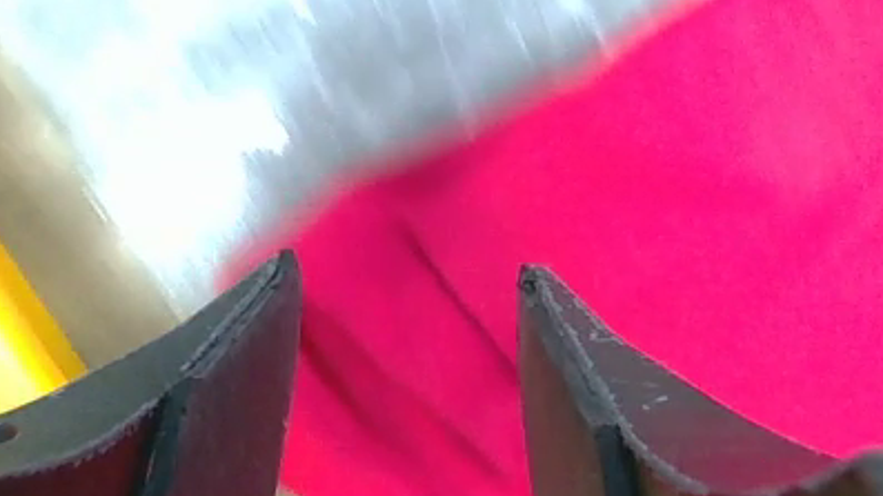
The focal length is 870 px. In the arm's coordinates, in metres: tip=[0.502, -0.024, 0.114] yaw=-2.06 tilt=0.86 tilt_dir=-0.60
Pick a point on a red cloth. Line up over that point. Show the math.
Red cloth: at (857, 194)
Where the gripper would land: (379, 232)
Gap right in the picture: about 0.143 m
Gap up in the picture: about 0.012 m
Picture right, in the arm's axes = (cos(yaw), sin(yaw)) = (cos(-2.06), sin(-2.06)) = (-0.470, -0.883)
Picture up, in the arm's axes = (-sin(yaw), cos(yaw)) = (0.883, -0.470)
Move = gap right * picture right + gap up * picture up = 0.143 * (-0.470, -0.883) + 0.012 * (0.883, -0.470) = (-0.057, -0.132) m
Goal = tip + move = (0.502, -0.024) + (-0.057, -0.132) = (0.445, -0.156) m
Length of the move = sqrt((-0.057)^2 + (-0.132)^2) = 0.144 m
Already lined up (within 0.02 m)? 0.144 >= 0.02, so no
